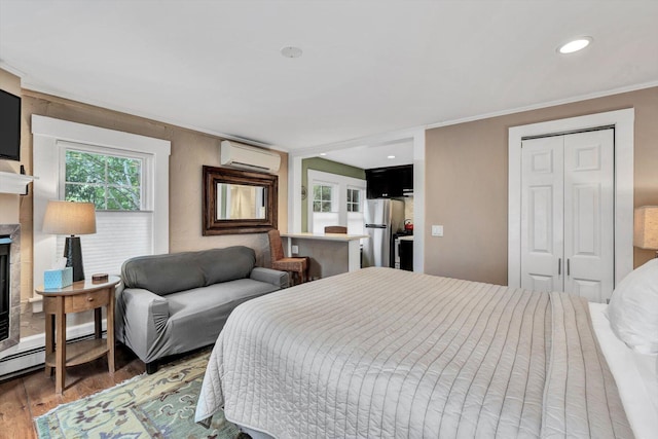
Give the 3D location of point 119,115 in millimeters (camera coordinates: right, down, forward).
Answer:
(-2073, -1029, 2887)

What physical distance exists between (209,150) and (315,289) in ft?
8.52

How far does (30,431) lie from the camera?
1.66 meters

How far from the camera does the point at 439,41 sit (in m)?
1.76

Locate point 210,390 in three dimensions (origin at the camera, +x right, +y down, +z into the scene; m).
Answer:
(-0.63, 0.90, 1.54)

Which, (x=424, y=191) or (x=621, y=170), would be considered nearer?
(x=621, y=170)

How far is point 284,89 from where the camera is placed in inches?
96.4

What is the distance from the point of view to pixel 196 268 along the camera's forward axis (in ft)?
10.4

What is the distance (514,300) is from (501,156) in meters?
1.75

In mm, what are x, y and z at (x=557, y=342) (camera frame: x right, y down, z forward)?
(873, 471, 1112)

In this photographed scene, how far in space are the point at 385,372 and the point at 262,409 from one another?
2.27 feet

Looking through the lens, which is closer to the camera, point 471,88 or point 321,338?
point 321,338

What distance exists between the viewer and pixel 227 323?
5.18 ft

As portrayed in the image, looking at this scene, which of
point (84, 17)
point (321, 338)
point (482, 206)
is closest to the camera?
point (321, 338)

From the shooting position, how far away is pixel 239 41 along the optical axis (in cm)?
177

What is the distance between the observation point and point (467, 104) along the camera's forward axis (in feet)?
8.98

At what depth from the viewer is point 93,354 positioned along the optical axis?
2252mm

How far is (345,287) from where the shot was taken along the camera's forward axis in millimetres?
2006

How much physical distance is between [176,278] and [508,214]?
3.39m

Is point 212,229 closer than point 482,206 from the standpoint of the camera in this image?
No

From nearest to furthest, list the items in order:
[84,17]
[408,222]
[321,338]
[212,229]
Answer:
[321,338], [84,17], [212,229], [408,222]

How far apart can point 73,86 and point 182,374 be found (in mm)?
2489

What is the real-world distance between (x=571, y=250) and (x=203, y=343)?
339cm
